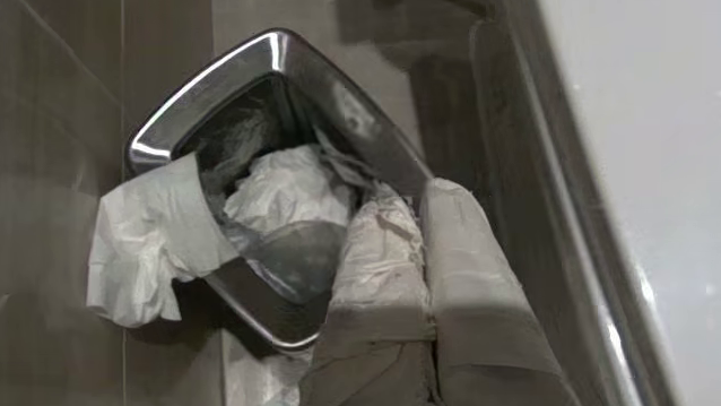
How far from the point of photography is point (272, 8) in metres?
0.892

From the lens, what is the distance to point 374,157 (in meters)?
0.544

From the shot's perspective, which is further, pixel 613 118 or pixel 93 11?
pixel 93 11

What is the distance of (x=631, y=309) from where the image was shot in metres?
0.346

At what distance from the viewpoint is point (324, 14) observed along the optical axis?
897mm

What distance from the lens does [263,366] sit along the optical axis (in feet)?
2.503

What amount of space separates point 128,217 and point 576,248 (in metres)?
0.302

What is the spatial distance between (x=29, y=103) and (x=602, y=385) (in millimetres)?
361

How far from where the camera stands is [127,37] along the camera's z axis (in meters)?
0.621

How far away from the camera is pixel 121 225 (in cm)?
50.7

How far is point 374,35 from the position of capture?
88.8 centimetres

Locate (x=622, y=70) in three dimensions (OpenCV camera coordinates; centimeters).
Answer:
(12.9, -6.6, 37.4)

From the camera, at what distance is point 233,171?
63.3cm

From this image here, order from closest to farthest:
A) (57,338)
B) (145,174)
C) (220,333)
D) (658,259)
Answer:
1. (658,259)
2. (57,338)
3. (145,174)
4. (220,333)

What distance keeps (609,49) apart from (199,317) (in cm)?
48.0

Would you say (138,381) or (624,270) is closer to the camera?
(624,270)

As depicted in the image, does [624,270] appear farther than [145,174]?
No

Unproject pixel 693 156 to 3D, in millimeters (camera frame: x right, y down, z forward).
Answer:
(159, -22, 360)

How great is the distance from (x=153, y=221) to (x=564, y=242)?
0.277 m

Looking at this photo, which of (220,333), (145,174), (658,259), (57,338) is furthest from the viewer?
(220,333)

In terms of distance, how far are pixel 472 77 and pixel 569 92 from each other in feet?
1.662

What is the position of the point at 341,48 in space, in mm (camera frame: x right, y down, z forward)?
(-26, -184, 890)

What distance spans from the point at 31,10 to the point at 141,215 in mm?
146
